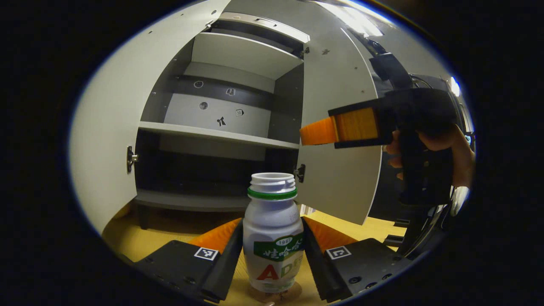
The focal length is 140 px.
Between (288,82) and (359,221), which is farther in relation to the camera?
(288,82)

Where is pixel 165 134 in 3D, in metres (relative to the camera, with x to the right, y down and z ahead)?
(-0.439, -0.095, 0.432)

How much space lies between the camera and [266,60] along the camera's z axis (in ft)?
1.66

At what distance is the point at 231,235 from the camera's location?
9.8cm

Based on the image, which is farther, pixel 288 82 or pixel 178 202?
pixel 288 82

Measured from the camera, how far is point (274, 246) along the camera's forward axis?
0.08 m

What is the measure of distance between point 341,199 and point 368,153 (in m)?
0.14

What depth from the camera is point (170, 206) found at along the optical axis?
0.23 metres

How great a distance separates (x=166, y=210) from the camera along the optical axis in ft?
1.24

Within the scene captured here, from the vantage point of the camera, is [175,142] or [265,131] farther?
[265,131]

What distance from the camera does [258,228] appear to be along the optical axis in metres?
0.09

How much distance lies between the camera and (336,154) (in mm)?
311

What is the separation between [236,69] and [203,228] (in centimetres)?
83.1

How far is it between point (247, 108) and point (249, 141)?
354mm

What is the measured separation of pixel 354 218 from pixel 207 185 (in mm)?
496

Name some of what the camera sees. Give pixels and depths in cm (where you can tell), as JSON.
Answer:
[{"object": "round brown coaster", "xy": [275, 297]}, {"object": "white bottle", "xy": [272, 230], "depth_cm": 8.6}]

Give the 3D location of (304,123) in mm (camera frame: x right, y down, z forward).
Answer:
(113, -123, 443)

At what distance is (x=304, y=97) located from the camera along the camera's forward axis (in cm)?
45.4
